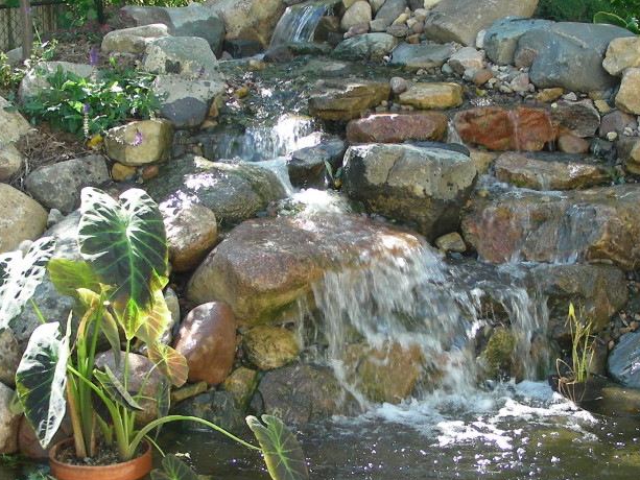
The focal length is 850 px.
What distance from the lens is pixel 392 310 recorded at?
5.28 m

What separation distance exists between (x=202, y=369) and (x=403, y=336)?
130 centimetres

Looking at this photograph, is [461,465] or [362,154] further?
[362,154]

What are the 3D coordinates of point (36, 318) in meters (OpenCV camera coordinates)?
(-1.57, 0.44, 4.74)

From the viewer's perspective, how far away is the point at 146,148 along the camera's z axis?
599cm

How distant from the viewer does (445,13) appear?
8.38m

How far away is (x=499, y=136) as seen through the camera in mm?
6720

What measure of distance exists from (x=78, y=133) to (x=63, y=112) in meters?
0.20

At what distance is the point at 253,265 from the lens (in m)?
4.79

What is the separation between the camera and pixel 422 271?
18.0 feet

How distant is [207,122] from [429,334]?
2673 mm

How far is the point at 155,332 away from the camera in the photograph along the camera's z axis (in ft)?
12.5

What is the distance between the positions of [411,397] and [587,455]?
1.14 metres

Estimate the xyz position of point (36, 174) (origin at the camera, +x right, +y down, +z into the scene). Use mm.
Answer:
(-1880, -430, 5693)

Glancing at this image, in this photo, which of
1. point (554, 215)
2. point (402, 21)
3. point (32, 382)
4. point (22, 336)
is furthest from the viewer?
point (402, 21)

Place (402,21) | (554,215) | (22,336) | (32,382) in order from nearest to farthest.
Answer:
(32,382), (22,336), (554,215), (402,21)

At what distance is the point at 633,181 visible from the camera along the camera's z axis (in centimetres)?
632

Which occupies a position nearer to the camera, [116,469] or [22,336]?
[116,469]

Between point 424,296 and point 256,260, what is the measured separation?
118 centimetres

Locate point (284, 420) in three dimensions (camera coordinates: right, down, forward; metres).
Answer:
(-0.20, 0.99, 4.66)

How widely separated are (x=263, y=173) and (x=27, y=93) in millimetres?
1913

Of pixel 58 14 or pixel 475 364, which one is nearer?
pixel 475 364

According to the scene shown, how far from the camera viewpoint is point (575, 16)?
8242mm
